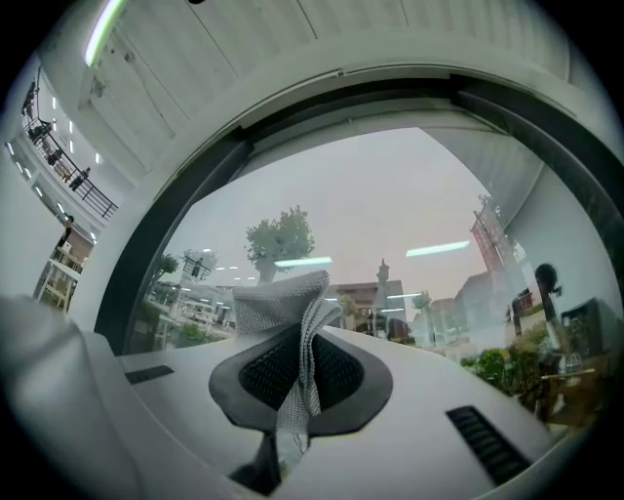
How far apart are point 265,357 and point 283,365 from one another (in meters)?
0.02

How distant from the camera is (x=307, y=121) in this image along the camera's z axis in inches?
33.57

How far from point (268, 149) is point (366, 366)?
1368 mm

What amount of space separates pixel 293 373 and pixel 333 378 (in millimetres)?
30

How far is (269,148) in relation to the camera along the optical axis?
3.416 ft

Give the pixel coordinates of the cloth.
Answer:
[283,298]

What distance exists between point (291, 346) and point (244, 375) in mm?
37

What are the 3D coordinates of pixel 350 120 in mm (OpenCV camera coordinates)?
(282, -888, 797)

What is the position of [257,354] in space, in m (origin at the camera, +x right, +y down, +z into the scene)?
(-0.033, 0.067, 0.079)

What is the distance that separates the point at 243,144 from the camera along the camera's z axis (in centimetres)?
96.4

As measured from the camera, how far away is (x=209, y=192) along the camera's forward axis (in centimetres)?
71.1

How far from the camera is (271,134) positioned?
95.4 centimetres

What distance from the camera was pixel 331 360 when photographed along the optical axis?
88 mm

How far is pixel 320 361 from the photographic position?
0.09m

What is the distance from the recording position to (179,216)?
1.785 ft
